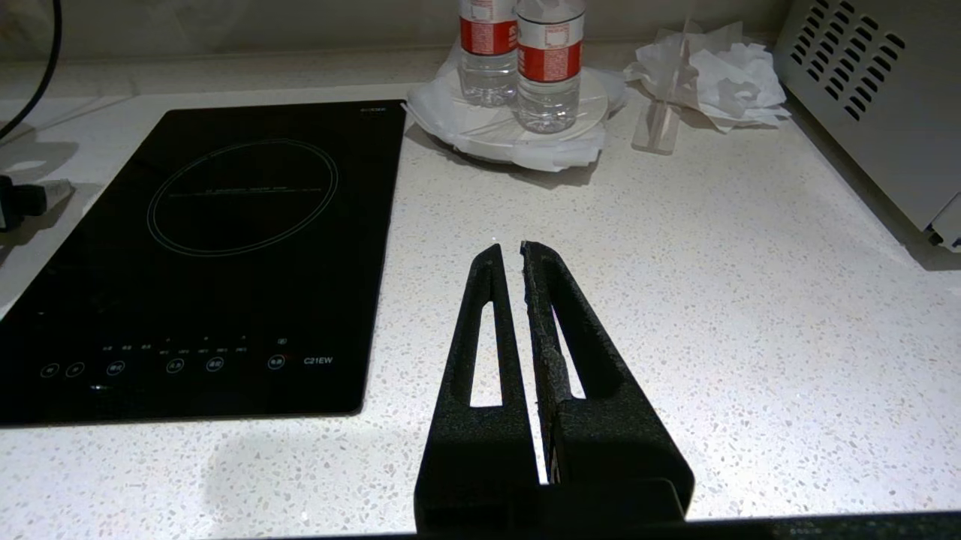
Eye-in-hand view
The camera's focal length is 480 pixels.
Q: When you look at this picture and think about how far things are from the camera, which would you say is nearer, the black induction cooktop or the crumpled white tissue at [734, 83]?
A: black induction cooktop
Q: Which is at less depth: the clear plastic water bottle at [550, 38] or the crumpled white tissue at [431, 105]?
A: clear plastic water bottle
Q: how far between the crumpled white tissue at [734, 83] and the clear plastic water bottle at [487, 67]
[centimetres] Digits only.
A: 28.5
